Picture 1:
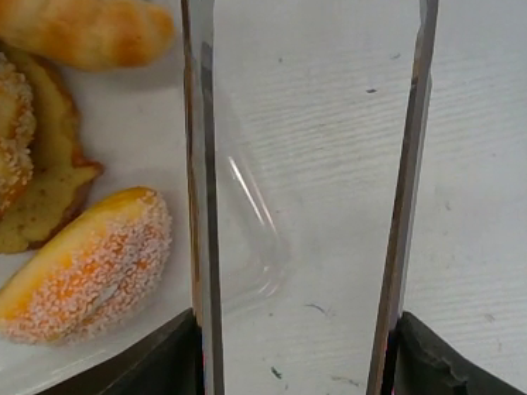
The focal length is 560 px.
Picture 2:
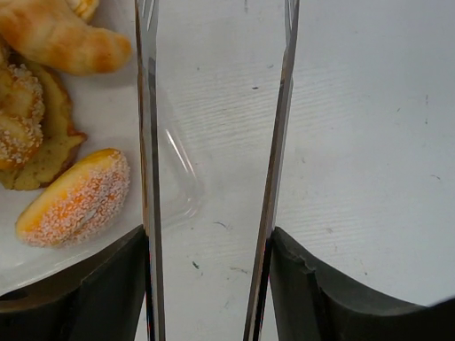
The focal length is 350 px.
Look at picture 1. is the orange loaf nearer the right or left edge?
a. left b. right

a.

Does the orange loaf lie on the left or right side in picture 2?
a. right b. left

b.

